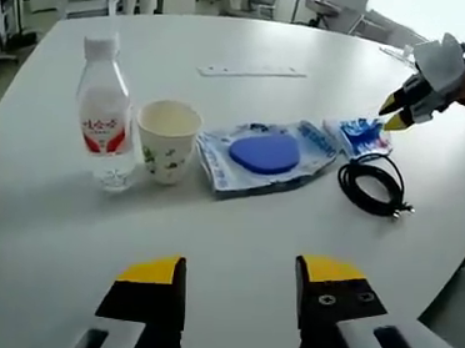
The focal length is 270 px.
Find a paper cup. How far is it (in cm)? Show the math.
Position in the image: (168, 122)
Opposite edges: (169, 101), (169, 183)
Apparent span = 183 − 101 = 82 px
True span ≈ 9.7 cm
Distance from the camera = focal length × true span ÷ apparent span = 270 × 9.7 ÷ 82 = 31.9 cm
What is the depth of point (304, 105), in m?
0.539
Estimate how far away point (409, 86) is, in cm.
36.7
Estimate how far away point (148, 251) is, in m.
0.235
